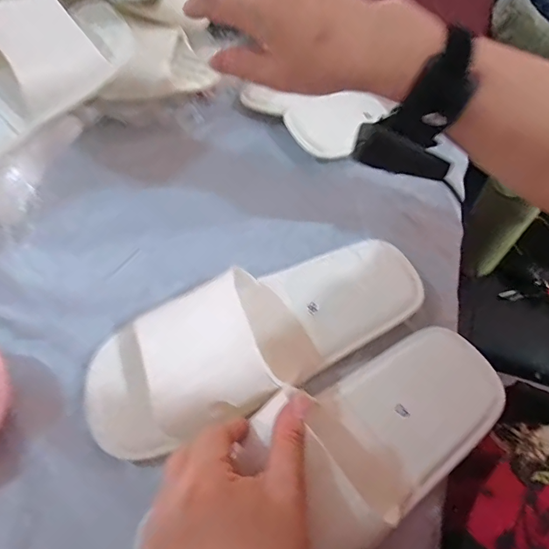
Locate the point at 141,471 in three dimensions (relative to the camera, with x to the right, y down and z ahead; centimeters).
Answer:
(-9.5, 14.5, 31.5)

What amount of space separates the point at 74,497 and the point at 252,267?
226 millimetres

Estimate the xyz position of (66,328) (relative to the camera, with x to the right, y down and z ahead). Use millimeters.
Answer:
(-173, 47, 376)

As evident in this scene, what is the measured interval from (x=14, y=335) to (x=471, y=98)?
39.4 centimetres

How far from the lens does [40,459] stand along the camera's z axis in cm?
31.7

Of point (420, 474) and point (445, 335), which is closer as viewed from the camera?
point (420, 474)

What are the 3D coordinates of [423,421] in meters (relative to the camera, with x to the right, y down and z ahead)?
(0.112, 0.110, 0.304)

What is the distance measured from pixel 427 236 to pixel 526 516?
24.6cm

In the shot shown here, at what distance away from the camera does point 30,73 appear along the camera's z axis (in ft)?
1.324

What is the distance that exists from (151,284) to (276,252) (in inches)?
4.64

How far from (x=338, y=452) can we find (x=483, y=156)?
0.773ft

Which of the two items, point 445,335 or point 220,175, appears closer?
point 445,335

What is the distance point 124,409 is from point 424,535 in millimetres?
233

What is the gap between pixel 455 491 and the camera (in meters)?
0.326

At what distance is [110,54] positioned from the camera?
1.453 feet

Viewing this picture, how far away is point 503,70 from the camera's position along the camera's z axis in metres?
0.261

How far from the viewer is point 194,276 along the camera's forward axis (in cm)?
40.1

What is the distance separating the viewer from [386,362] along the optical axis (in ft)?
1.073

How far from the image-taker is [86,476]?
12.42 inches

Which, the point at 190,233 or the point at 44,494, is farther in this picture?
the point at 190,233

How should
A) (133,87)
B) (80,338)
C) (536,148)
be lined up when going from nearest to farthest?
1. (536,148)
2. (80,338)
3. (133,87)

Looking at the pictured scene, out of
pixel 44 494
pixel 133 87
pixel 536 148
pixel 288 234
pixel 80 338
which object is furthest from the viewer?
pixel 133 87

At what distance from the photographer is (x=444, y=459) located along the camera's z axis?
0.294m
